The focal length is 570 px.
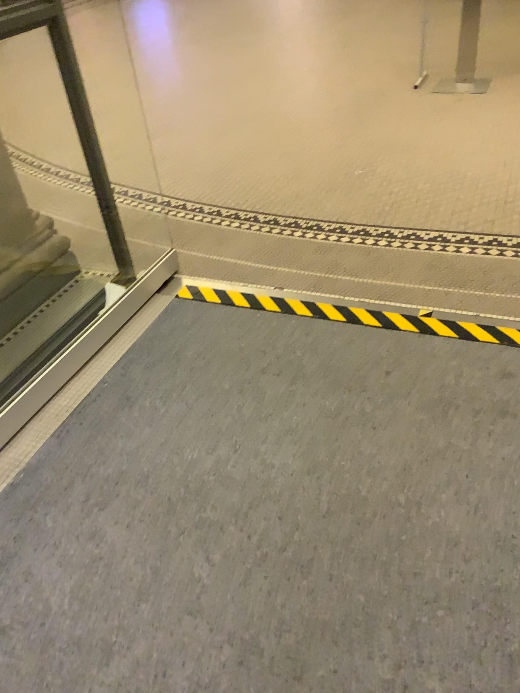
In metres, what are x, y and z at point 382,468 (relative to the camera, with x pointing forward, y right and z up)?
(1.72, 0.37, -0.39)

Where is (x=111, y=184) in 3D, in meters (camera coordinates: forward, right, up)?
(3.86, -1.00, 1.05)

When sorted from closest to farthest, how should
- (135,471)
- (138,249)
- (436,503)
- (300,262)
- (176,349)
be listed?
(436,503) < (135,471) < (176,349) < (300,262) < (138,249)

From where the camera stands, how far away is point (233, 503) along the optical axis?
1669 mm

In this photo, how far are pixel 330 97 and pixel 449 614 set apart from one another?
14.9 feet

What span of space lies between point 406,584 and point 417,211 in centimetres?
210

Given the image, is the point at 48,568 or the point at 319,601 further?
the point at 48,568

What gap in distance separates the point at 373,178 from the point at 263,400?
1.95 m

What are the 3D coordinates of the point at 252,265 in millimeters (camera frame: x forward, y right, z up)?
(2760, -33, 355)

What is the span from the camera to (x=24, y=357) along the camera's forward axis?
240 centimetres

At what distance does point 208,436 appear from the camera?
1.90 m

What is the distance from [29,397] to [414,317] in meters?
1.49

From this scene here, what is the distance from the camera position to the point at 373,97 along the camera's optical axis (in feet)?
15.8

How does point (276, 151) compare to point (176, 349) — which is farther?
point (276, 151)

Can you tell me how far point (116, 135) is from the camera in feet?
15.4

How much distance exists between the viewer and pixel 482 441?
5.73 feet

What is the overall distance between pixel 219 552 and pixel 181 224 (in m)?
2.07

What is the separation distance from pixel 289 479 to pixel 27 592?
776mm

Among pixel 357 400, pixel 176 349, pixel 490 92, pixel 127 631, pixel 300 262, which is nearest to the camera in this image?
pixel 127 631

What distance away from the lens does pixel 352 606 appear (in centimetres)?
139

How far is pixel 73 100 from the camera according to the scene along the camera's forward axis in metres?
2.35

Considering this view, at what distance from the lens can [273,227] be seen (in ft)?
10.0

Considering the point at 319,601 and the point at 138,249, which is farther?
the point at 138,249
